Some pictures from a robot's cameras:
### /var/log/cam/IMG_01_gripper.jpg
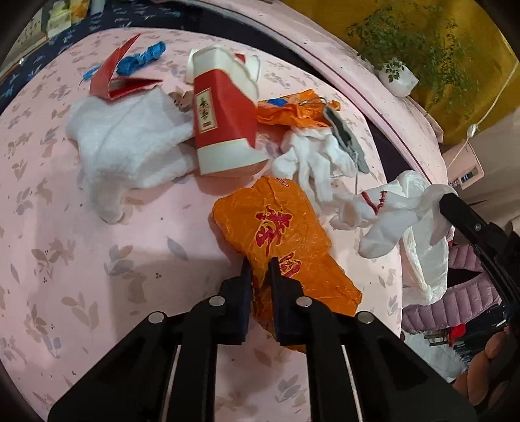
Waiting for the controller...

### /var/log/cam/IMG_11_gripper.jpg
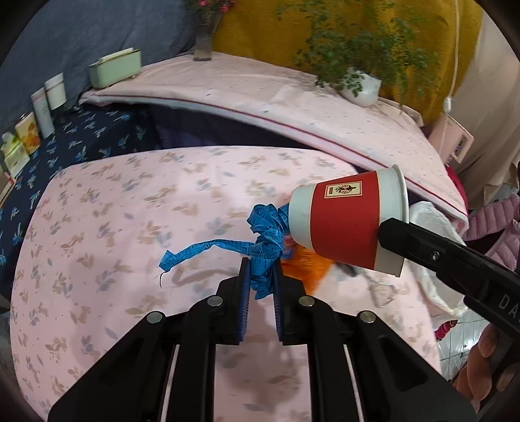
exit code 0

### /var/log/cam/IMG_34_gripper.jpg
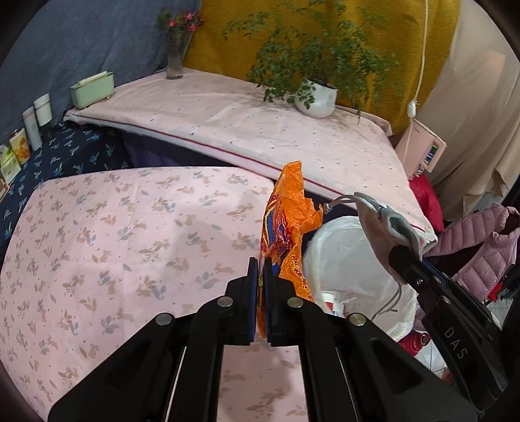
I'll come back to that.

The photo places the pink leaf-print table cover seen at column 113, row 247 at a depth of 10 in.
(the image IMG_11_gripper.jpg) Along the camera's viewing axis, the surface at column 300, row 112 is 16 in out.
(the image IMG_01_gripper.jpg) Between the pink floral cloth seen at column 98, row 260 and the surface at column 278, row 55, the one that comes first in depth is the pink floral cloth seen at column 98, row 260.
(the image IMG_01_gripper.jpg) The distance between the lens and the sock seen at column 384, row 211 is 5 in.
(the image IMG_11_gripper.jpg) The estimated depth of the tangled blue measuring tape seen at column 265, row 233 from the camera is 5 in.
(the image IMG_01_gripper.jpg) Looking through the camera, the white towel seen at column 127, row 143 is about 4 in away.
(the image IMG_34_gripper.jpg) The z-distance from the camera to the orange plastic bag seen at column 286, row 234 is 5 in.
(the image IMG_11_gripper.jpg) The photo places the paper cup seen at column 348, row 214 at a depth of 5 in.
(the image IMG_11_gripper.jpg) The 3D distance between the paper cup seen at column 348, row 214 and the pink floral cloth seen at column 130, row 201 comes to 11 in.
